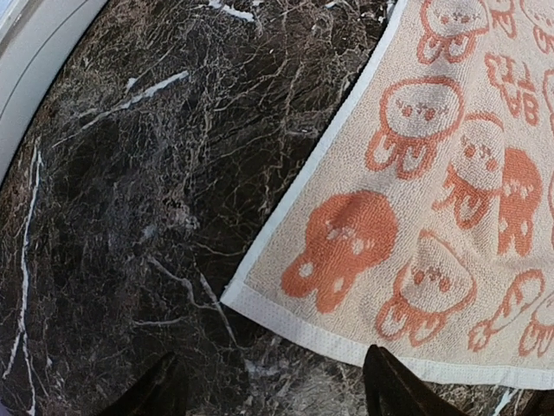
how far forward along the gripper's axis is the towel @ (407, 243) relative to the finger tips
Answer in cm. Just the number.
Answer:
6.4
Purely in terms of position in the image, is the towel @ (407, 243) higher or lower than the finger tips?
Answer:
higher
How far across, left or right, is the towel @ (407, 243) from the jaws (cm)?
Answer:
7.0 right
